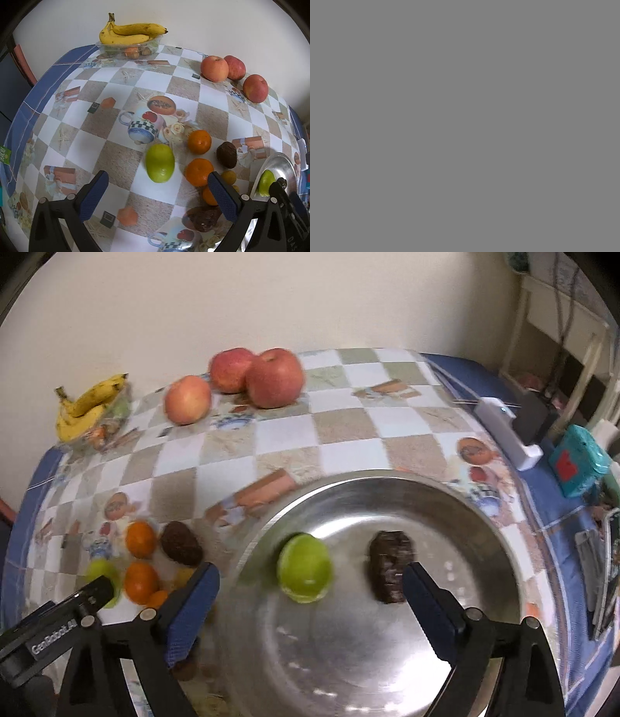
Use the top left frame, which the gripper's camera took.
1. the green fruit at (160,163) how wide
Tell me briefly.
Something like 1.5 in.
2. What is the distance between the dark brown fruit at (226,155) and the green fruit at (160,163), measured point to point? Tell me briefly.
Estimated: 4.0 in.
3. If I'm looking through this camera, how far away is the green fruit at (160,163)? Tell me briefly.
5.5 in.
